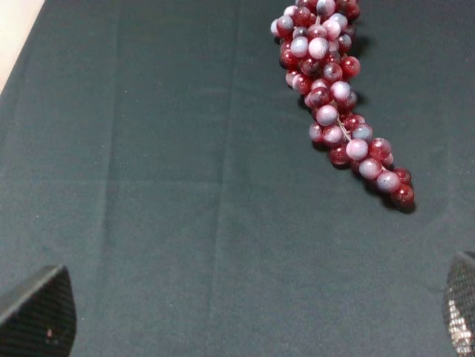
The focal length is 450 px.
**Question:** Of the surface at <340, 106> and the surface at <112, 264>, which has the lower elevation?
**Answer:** the surface at <112, 264>

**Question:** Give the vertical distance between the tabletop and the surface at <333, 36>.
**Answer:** ~5.5 cm

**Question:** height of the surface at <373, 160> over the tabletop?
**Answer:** ~3.8 cm

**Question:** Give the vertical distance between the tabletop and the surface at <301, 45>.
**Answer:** ~5.9 cm

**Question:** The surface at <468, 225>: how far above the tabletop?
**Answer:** ~0.0 cm

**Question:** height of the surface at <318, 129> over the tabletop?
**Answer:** ~2.5 cm

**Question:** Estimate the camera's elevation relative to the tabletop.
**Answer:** ~35.6 cm

